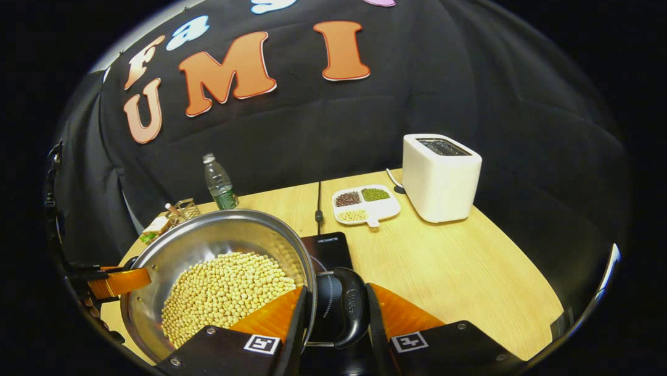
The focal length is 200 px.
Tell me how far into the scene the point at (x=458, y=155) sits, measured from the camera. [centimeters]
31.7 centimeters
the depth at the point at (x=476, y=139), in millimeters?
665 millimeters
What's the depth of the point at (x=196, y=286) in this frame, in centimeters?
18.1 centimeters
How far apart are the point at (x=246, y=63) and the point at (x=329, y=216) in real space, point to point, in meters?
0.645 meters
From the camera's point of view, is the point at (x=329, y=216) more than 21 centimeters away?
yes
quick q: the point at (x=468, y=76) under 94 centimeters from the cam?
yes
